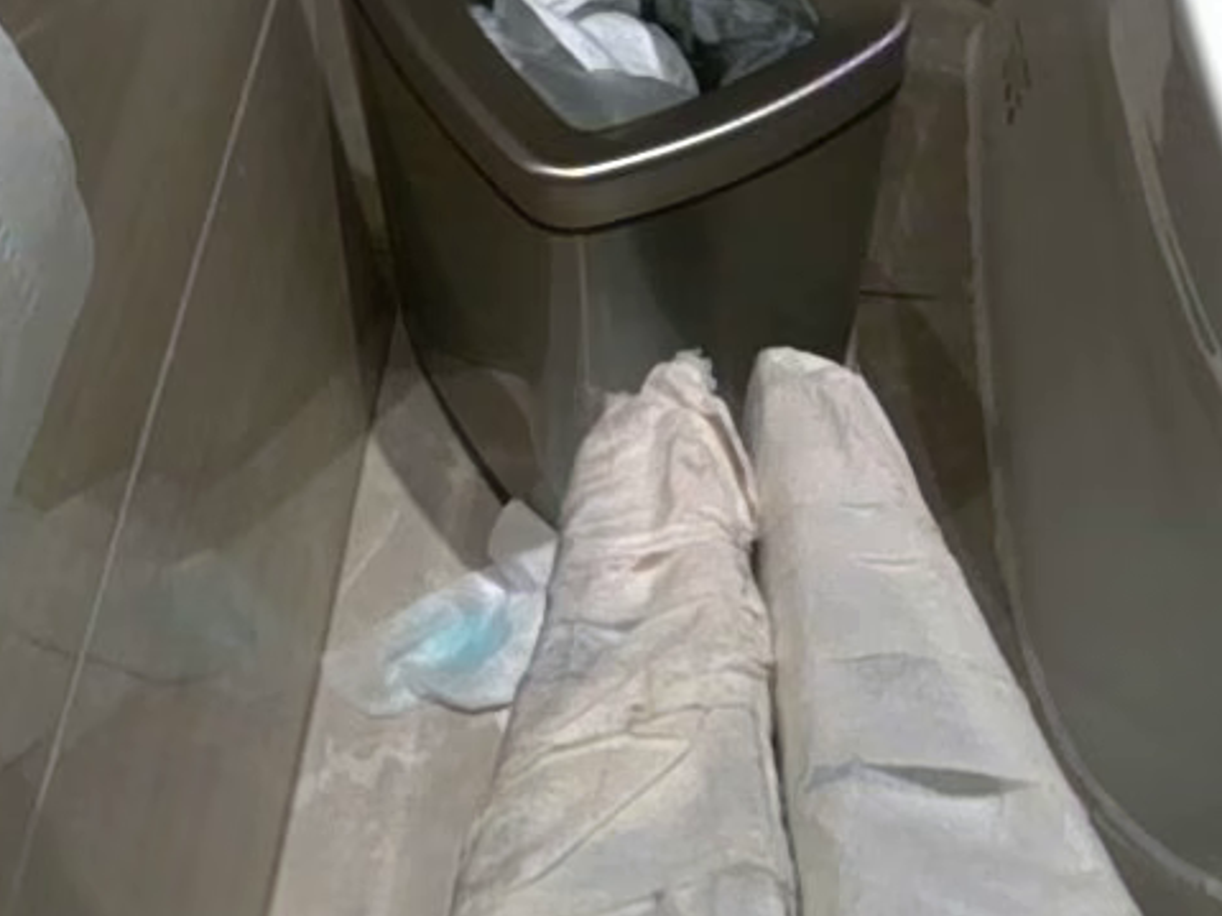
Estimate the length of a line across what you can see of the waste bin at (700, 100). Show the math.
Physical size ≈ 22.6 cm
Edge pixels: (375, 164), (901, 62)
Size in the image = sqrt((901 - 375)^2 + (164 - 62)^2) = 536 px
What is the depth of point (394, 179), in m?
0.726
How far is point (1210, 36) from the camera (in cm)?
45.5
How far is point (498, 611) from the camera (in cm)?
84.6
